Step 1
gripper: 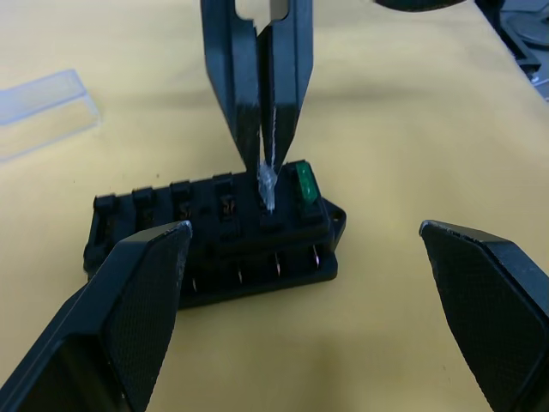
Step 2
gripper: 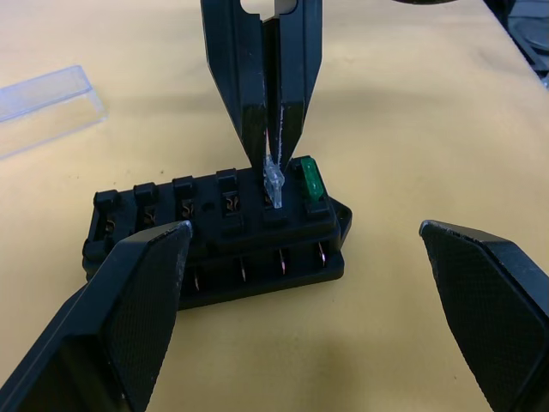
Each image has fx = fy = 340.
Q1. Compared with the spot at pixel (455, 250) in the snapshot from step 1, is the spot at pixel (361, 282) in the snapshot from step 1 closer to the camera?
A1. No.

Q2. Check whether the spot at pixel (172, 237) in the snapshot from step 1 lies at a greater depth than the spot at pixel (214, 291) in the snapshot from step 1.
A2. No.

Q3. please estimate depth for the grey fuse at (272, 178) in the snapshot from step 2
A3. 116 mm.

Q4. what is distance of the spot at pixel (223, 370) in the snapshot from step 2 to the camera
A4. 113 mm.

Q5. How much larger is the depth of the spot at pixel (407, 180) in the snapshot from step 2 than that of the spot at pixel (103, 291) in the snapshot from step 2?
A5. 98 mm.

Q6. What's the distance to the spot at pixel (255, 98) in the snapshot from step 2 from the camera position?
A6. 102 mm.

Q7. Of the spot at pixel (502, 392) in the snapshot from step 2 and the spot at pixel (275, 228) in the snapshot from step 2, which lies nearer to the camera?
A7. The spot at pixel (502, 392) in the snapshot from step 2.

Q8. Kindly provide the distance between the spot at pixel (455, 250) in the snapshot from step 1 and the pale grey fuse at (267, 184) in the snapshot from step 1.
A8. 64 mm.

